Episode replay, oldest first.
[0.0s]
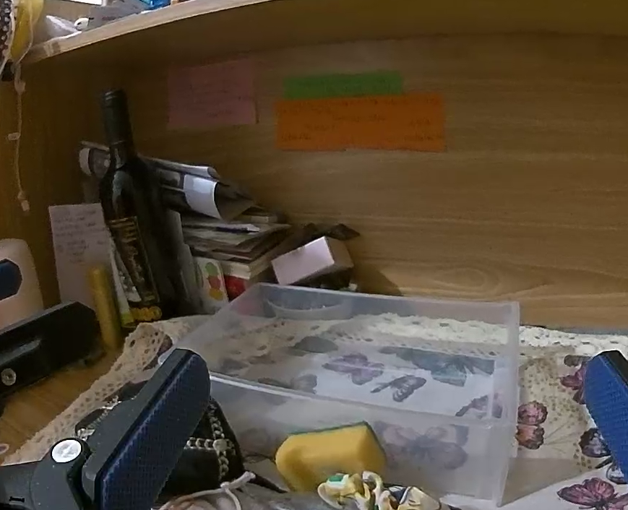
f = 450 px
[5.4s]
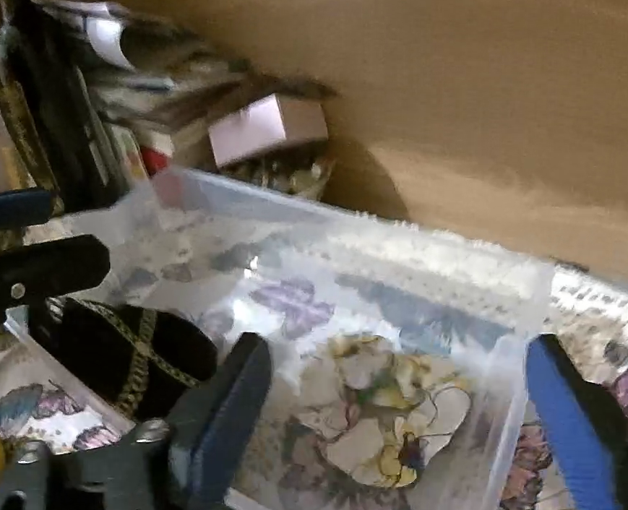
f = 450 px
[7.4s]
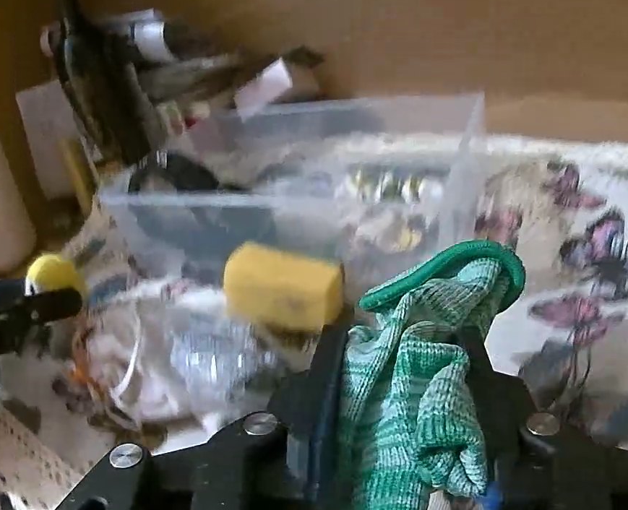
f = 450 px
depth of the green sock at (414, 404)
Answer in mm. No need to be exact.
87mm.

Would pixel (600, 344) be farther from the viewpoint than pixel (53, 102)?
nope

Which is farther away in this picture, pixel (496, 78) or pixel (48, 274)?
That would be pixel (496, 78).

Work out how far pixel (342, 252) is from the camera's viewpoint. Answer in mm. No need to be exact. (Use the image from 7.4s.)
Maybe 239mm.

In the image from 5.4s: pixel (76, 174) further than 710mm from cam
nope

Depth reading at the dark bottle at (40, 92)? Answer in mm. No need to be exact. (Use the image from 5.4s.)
Depth: 283mm.

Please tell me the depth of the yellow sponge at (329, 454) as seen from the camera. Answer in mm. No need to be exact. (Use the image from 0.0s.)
Estimated at 247mm.

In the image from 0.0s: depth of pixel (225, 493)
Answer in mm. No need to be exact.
Estimated at 229mm.

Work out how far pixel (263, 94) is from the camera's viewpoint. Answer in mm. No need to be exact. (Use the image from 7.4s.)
It's roughly 448mm from the lens.

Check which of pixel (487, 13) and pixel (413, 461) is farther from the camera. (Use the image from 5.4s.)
Pixel (487, 13) is more distant.

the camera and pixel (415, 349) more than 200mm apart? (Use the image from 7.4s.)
nope

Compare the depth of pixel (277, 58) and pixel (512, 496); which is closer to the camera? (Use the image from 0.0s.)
Pixel (512, 496) is the nearer one.

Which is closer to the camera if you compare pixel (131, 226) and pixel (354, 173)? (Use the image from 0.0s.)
That's pixel (131, 226).

